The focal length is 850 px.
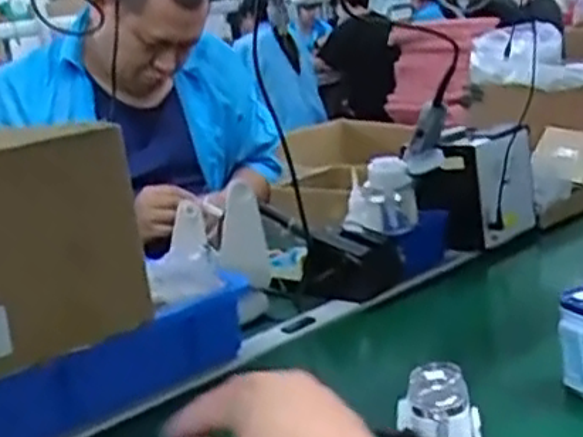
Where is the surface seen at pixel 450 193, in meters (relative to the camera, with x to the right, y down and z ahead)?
(0.204, -0.032, 1.086)

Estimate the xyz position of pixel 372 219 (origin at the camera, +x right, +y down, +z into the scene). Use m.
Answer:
(0.102, 0.001, 1.073)

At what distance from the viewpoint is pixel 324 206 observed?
132.3 cm

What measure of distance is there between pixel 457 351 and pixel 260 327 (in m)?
0.244

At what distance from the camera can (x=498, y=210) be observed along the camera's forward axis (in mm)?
1115

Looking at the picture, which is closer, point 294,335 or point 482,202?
point 294,335

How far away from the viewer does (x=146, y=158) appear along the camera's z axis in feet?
4.935

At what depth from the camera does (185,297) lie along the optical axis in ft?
2.752

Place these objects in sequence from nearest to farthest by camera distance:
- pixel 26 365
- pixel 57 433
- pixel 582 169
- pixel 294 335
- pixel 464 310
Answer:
pixel 26 365 < pixel 57 433 < pixel 294 335 < pixel 464 310 < pixel 582 169

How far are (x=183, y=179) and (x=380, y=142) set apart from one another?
817 millimetres

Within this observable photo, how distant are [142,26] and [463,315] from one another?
2.263 ft

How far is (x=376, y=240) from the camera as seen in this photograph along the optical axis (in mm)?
1017

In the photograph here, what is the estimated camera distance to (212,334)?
0.852 metres

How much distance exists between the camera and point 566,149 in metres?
1.214

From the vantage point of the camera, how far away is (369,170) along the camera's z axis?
1.058 m

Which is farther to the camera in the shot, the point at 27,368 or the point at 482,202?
the point at 482,202

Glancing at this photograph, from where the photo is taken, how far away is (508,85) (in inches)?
62.91

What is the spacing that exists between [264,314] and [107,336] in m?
0.309

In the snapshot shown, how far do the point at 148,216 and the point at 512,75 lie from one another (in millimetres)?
708

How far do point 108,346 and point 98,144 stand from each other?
17.7 centimetres

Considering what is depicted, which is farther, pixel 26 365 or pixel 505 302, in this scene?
pixel 505 302

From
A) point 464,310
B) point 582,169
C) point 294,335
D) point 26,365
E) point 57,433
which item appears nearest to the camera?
point 26,365

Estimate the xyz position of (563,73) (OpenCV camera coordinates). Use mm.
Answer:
(480, -256, 1479)
